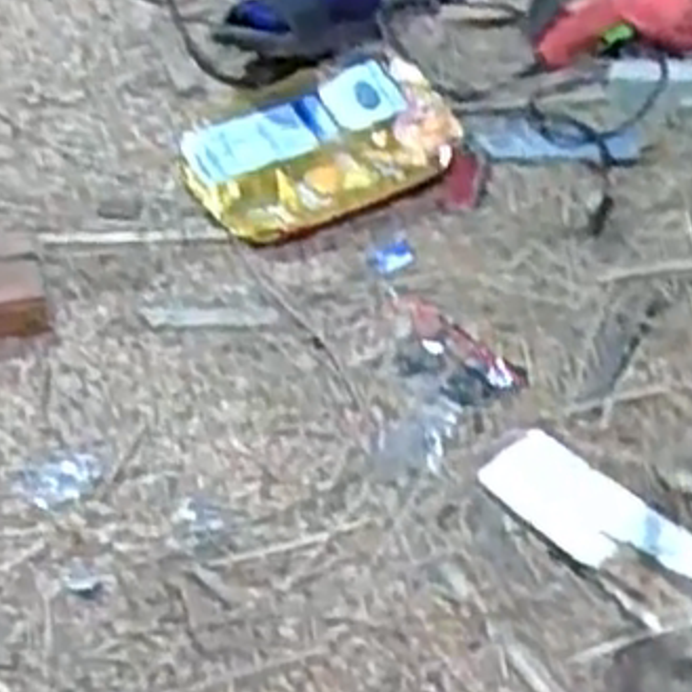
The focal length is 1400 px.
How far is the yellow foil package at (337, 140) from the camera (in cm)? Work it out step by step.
Endpoints: (197, 201), (447, 101)
True size ≈ 29.3 cm
Size in pixels = √((447 − 197)² + (201 − 101)²) = 269 px
Distance from the camera = focal length × true size / size in pixels = 1400 × 29.3 / 269 = 152.5 cm
